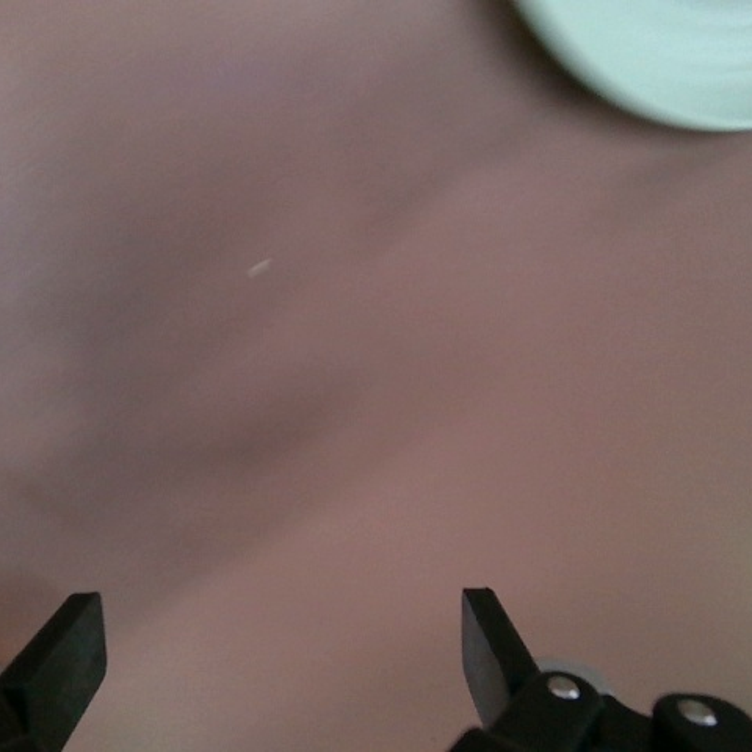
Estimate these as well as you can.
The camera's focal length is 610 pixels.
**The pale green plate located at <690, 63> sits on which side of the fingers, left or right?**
Right

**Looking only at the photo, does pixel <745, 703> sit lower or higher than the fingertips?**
Lower

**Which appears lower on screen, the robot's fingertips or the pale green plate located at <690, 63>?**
The robot's fingertips

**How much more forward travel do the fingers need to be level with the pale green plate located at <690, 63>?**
2.8 inches

